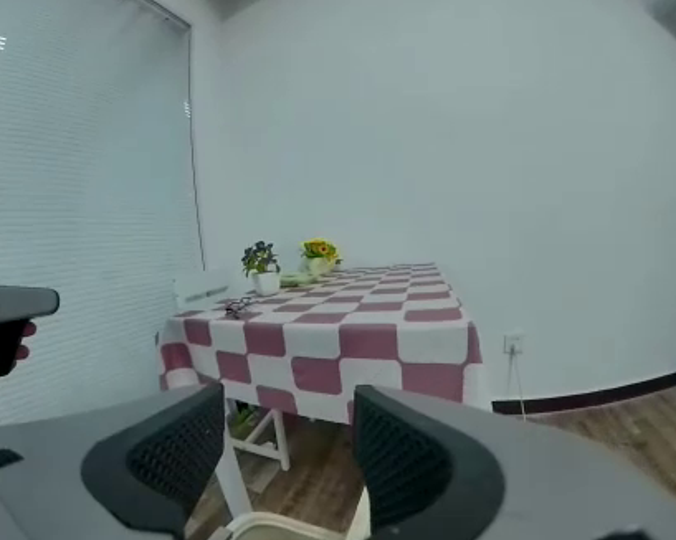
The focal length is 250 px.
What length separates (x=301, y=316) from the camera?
439 mm

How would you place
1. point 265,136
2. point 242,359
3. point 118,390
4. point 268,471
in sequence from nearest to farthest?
point 242,359, point 118,390, point 268,471, point 265,136

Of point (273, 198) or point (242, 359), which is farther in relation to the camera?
point (273, 198)

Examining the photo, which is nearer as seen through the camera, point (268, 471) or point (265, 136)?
point (268, 471)

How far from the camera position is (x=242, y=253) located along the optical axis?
4.302ft

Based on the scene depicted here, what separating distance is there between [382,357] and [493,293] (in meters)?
0.925

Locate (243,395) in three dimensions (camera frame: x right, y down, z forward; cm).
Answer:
(-17.8, 24.9, 43.6)

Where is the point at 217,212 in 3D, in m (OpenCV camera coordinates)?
(-0.643, -0.314, 1.216)

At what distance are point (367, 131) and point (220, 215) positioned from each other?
0.875 meters

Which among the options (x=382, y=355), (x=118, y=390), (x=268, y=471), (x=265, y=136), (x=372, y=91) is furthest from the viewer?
(x=265, y=136)

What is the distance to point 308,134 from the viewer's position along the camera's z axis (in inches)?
45.73

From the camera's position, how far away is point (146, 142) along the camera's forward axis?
81.0 cm

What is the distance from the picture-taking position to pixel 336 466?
93.4cm

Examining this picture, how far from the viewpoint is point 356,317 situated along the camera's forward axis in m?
0.404

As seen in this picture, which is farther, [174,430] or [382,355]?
[382,355]

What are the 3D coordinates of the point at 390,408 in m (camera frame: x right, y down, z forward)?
(0.018, 0.044, 0.075)

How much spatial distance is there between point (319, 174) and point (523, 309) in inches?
44.31

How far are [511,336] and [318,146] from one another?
49.95 inches

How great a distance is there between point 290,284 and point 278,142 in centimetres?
85.1

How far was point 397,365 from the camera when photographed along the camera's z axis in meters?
0.342

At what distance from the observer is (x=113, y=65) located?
0.594m

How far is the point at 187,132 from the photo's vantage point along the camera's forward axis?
102.9 cm

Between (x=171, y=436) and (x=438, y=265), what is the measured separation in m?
1.142
